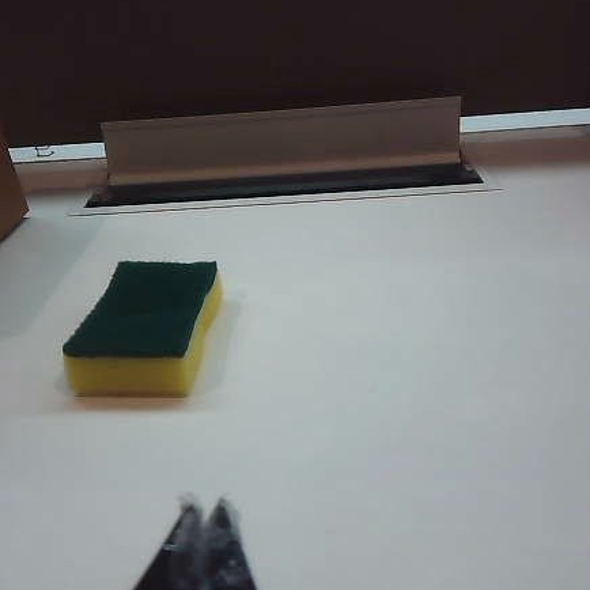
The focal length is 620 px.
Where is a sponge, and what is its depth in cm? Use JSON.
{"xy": [147, 328], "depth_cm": 35.7}
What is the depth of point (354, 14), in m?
0.62
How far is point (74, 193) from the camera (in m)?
0.63
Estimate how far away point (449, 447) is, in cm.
29.8
